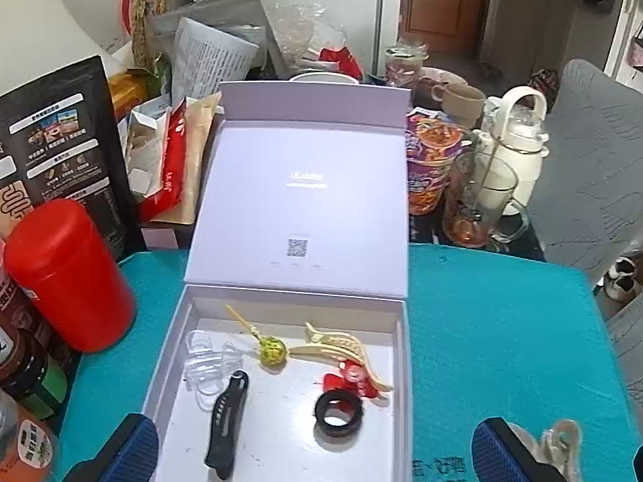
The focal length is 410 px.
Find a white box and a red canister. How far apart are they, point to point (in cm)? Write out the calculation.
White box: at (307, 172), depth ≈ 44.3 cm
Red canister: at (60, 261), depth ≈ 32.8 cm
Difference across the image ≈ 24.9 cm
Depth difference = 44.3 - 32.8 = 11.5 cm
Distance = √(difference across the image² + depth difference²) = √(24.9² + 11.5²) = 27.4 cm
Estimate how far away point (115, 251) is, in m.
0.472
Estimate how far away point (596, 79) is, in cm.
64.4
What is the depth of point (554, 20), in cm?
185.6
